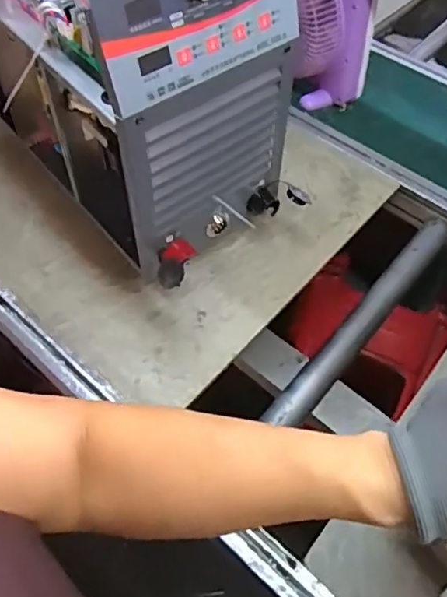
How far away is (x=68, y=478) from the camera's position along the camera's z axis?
0.338 meters

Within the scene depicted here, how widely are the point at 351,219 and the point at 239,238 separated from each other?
7.90 inches

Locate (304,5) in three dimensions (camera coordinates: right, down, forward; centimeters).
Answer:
(15.0, -54.0, 94.8)

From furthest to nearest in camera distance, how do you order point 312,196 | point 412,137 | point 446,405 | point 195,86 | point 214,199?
point 412,137 > point 312,196 > point 214,199 > point 195,86 > point 446,405

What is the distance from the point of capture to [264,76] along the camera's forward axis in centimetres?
65.5

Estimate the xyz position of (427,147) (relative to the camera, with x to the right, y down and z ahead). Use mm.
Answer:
(394, -294, 1016)

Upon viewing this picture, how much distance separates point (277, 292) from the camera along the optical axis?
85.2 cm

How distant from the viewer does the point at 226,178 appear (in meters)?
0.747

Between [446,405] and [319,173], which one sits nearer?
[446,405]

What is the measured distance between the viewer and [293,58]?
1045 mm

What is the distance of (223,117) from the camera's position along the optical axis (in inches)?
25.92

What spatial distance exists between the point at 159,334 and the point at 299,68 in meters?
0.631

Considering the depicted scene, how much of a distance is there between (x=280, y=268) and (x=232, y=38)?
38.4cm

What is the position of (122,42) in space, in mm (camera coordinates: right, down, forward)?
(-97, -248, 506)

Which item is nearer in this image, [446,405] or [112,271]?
[446,405]

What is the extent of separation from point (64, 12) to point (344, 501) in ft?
1.915

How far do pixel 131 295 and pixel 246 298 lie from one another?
17.4cm

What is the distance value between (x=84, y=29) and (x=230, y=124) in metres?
0.204

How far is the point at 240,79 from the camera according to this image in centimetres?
62.8

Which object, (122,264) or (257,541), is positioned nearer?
(257,541)

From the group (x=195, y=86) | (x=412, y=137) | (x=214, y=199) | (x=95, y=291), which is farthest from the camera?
(x=412, y=137)

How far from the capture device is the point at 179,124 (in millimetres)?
614

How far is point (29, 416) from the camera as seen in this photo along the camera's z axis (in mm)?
339
